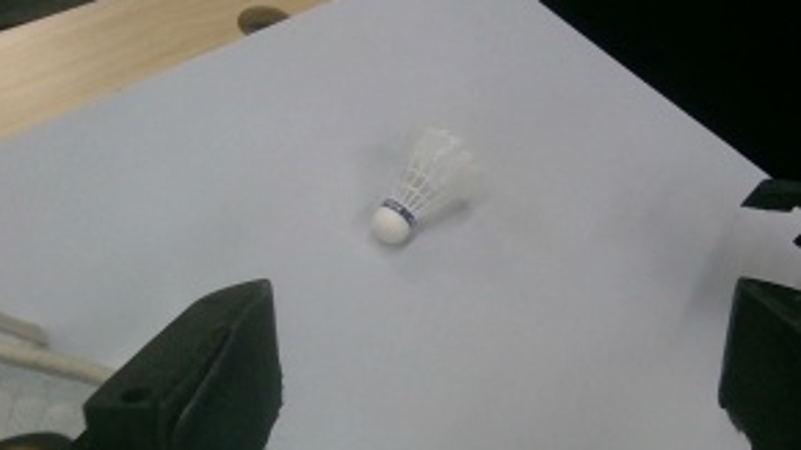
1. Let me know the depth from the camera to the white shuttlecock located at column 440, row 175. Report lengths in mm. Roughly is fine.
Roughly 395 mm.
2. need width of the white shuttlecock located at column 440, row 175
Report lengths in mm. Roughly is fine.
40 mm, roughly.
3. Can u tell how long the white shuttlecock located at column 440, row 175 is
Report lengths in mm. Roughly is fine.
It's 78 mm long.
